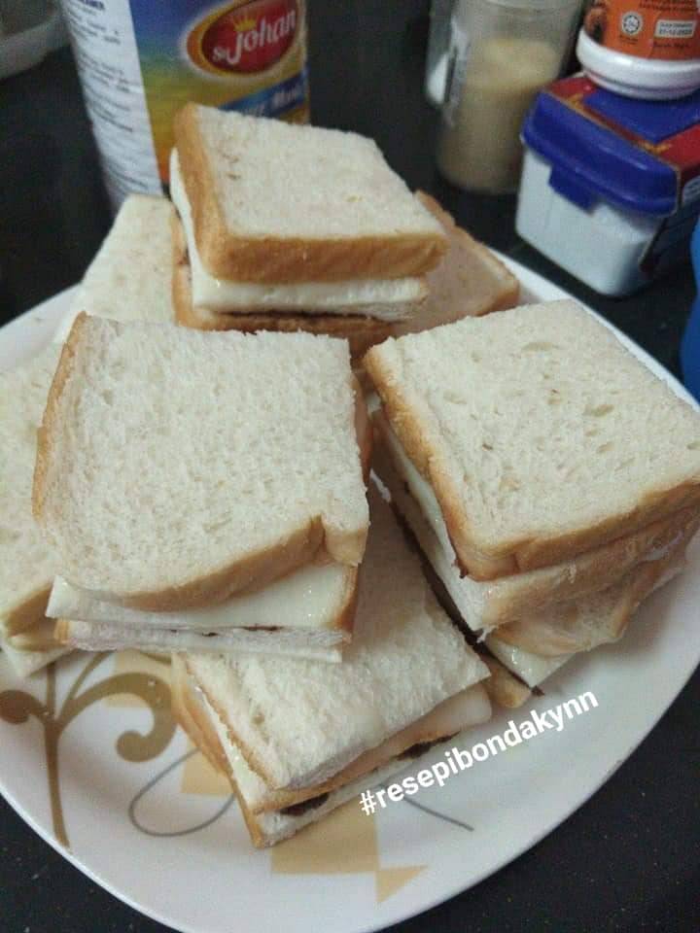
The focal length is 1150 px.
> Is the cheese slice filling near (241, 610) or the blue container lid near (598, 161) the nearer one?
cheese slice filling
> the square sandwich near (202, 490), width
Give it in inches. Leave out the unit.
5
> how long is the thing, the cheese slice filling near (241, 610)
Give it in inches. Leave out the unit.
3
> i need the depth for the square sandwich near (202, 490)
Give it in inches. Leave out the unit.
13
